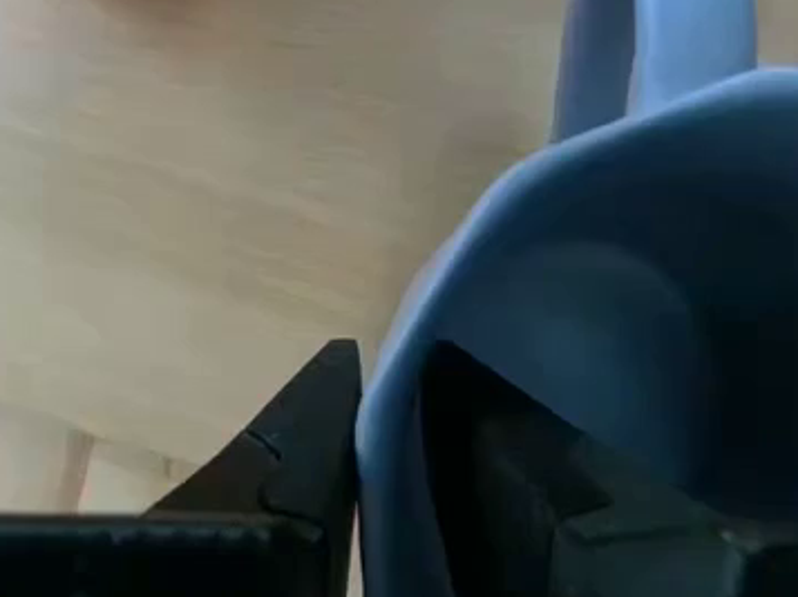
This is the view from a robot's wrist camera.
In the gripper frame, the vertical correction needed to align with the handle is 49 mm up.
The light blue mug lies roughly 58 mm from the fingertips.
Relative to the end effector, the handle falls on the right.
